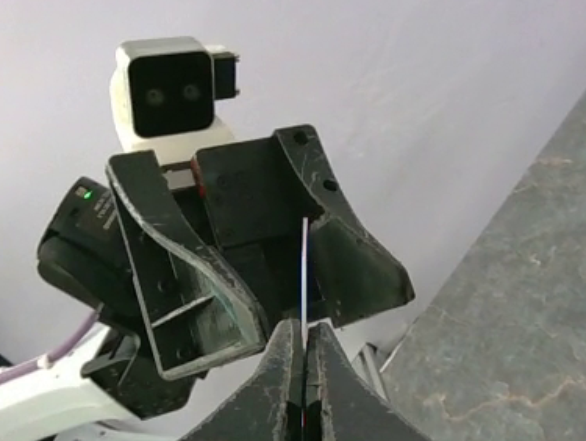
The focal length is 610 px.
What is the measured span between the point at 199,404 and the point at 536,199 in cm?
51.7

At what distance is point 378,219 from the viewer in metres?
0.779

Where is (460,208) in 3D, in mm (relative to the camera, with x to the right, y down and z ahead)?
(214, -14, 779)

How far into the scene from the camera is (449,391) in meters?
0.593

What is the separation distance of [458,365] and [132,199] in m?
0.445

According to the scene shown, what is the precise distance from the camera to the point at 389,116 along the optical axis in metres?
0.746

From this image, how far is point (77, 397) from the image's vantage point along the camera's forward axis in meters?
0.430

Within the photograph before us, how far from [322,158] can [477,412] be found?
1.138ft

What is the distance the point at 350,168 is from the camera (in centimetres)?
76.0

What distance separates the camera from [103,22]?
0.702 m

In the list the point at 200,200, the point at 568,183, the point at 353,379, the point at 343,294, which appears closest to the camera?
the point at 353,379

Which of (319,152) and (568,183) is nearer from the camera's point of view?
(319,152)

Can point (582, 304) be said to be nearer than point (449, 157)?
Yes

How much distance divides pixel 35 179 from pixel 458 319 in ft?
1.706

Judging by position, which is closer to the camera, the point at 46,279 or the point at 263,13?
the point at 46,279

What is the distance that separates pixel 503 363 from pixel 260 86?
16.23 inches

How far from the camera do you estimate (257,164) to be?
303 millimetres

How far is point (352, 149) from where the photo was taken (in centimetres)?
75.4

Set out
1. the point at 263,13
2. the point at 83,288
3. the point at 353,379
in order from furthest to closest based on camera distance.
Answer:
the point at 263,13 > the point at 83,288 > the point at 353,379

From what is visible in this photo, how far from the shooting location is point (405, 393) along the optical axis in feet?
2.184

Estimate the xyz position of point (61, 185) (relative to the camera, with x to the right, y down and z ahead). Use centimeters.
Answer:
(-27.6, -4.1, 74.4)

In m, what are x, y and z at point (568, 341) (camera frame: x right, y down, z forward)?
(0.222, 0.098, 0.480)

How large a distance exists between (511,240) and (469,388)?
0.172 meters
